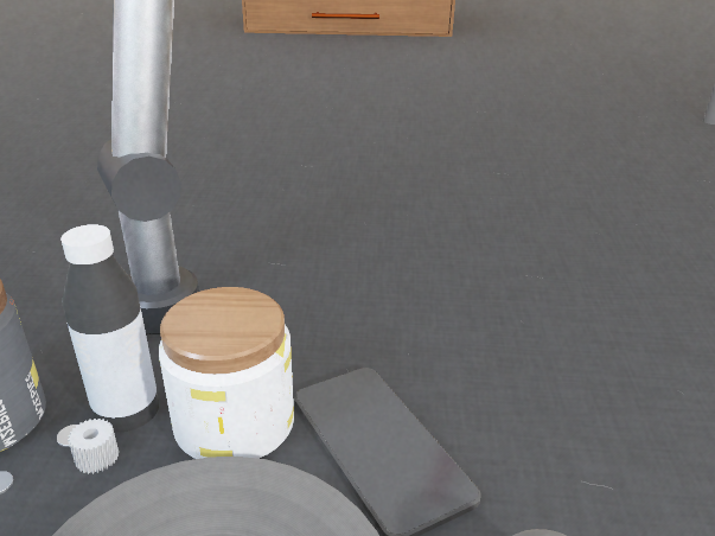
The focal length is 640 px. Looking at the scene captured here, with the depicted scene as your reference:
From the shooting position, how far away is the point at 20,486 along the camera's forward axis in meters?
0.423

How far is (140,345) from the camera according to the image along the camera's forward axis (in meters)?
0.448

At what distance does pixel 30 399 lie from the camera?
0.453 m

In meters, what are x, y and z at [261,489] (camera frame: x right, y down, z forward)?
(-0.062, 0.142, 0.408)

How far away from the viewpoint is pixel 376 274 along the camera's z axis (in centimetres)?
66.4

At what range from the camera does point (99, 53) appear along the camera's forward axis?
1.445m

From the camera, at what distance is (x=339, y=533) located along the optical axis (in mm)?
382

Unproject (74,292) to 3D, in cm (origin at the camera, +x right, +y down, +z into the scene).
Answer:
(-18.4, 1.6, 41.1)

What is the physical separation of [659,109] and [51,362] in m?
1.050

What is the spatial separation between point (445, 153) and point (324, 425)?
58.1 cm

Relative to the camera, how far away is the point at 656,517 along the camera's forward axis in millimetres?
419

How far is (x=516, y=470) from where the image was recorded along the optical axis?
17.66 inches

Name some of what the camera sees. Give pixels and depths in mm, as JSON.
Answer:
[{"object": "gear", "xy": [93, 446], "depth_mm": 425}]

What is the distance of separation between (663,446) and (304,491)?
0.864 feet
